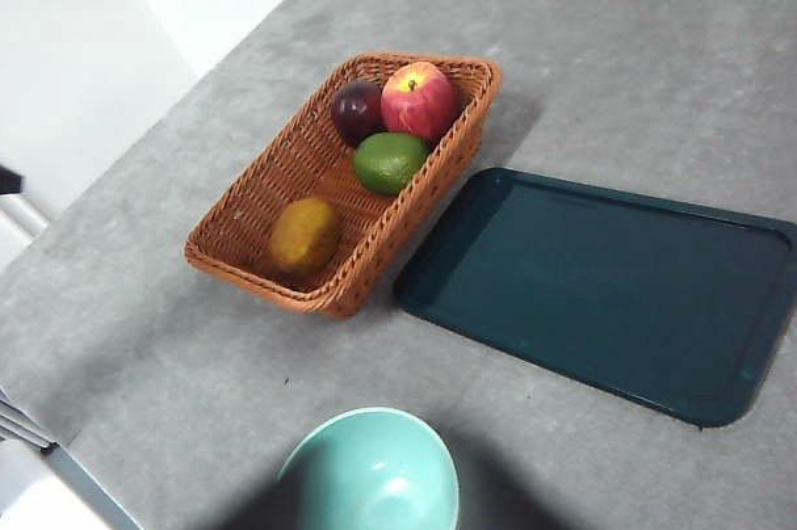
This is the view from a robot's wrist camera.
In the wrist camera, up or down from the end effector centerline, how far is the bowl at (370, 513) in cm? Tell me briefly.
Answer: A correction of 19.1 cm down.
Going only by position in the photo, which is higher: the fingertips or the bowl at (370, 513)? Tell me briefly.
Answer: In the photo, the fingertips appear higher than the bowl at (370, 513).
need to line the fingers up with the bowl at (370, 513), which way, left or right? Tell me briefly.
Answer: For the bowl at (370, 513), it's left.
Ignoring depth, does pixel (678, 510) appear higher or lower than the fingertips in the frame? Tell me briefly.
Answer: Pixel (678, 510) is lower in the frame.
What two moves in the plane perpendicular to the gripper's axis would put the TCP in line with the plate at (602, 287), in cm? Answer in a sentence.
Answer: The gripper should go 15.5 cm to the right and 6.6 cm down.
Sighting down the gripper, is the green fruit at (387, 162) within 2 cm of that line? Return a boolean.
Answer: True
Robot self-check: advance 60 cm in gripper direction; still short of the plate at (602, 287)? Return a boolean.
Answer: False
